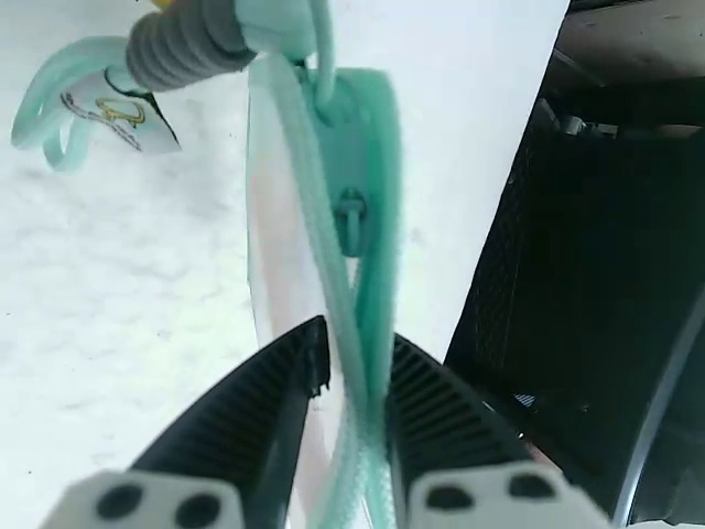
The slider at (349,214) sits 5 inches from the camera.
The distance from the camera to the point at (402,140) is 17 inches.
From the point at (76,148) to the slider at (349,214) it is 8 inches.
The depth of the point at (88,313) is 12 inches.
